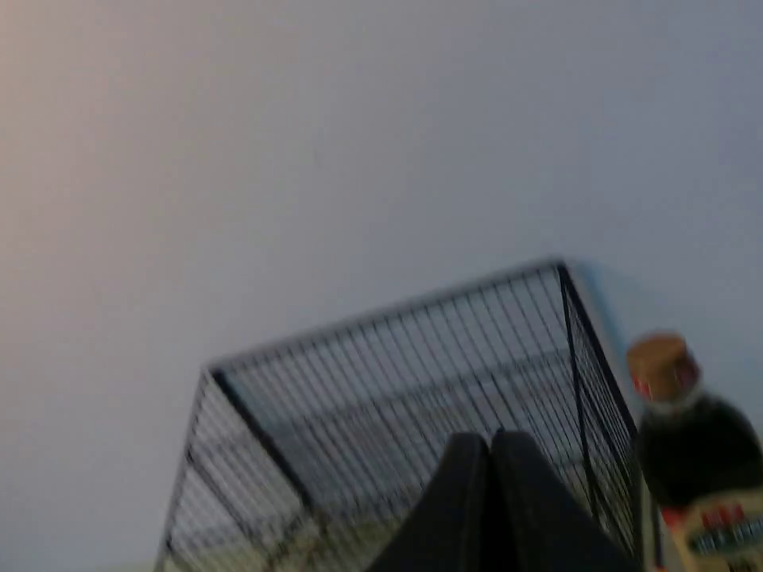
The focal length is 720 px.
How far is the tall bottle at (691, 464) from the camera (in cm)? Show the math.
Actual size ≈ 6.7 cm
Endpoints: (643, 482), (760, 440)
Size in pixels = √((760 - 643)² + (482 - 440)²) = 124 px
Depth = focal length · actual size / size in pixels = 720 · 6.7 / 124 = 38.9 cm
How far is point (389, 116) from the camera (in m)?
0.55
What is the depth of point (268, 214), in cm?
60.2
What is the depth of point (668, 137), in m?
0.52
